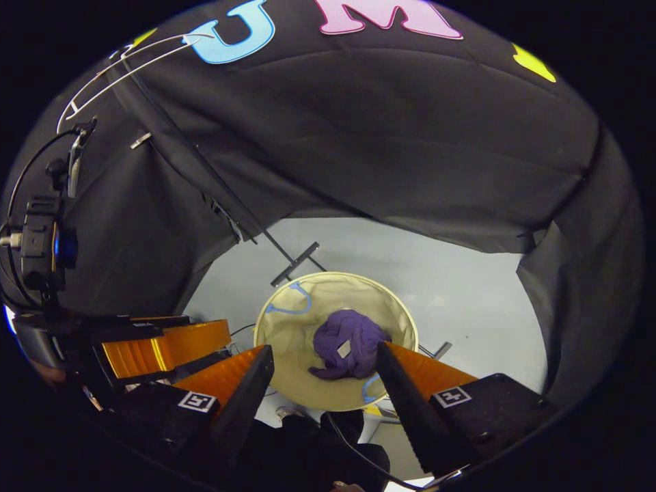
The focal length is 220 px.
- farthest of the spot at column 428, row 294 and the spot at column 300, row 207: spot at column 300, row 207
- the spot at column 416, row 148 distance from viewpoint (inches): 22.5
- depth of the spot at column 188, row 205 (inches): 39.7
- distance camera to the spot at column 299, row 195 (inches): 39.4
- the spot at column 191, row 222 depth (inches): 42.1
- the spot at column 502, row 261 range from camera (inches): 25.1
